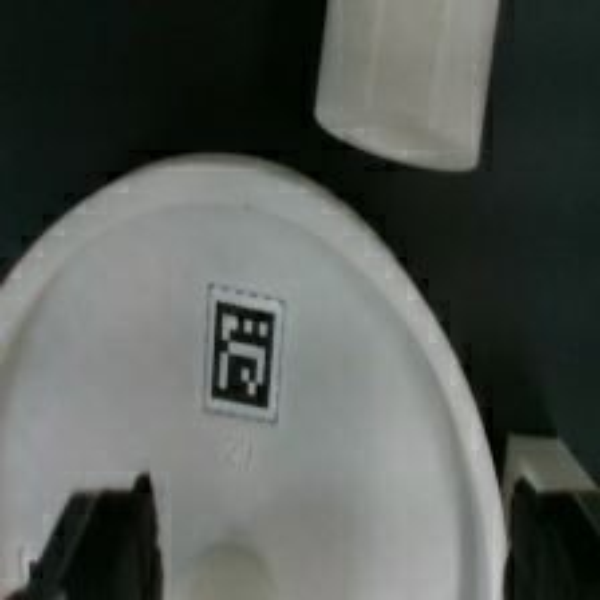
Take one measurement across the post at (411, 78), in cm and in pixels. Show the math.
Real size ≈ 4.1 cm
Edge pixels: (319, 67), (487, 88)
Size in pixels = √((487 − 319)² + (88 − 67)²) = 169 px
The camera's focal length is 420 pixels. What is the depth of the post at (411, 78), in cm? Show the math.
Distance = focal length × real size / size in pixels = 420 × 4.1 / 169 = 10.2 cm
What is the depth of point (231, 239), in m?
0.137
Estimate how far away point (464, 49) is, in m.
0.098
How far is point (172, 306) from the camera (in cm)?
13.9
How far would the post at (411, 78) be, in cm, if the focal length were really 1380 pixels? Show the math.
Distance = focal length × real size / size in pixels = 1380 × 4.1 / 169 = 33.5 cm
